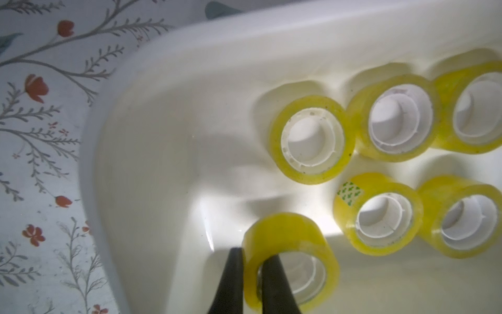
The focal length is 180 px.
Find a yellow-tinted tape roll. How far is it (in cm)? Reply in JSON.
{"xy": [379, 231], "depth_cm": 12.2}
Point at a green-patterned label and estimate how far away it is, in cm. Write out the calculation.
Pixel: (349, 192)
Endpoints: (342, 185), (356, 198)
Span in pixels = sqrt((356 - 342)^2 + (198 - 185)^2) = 19 px
Actual span ≈ 1.2 cm
Depth = focal length * actual span / span in pixels = 180 * 1.2 / 19 = 11.4 cm
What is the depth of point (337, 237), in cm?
13.3
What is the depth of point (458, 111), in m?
0.098
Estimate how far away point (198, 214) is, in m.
0.127
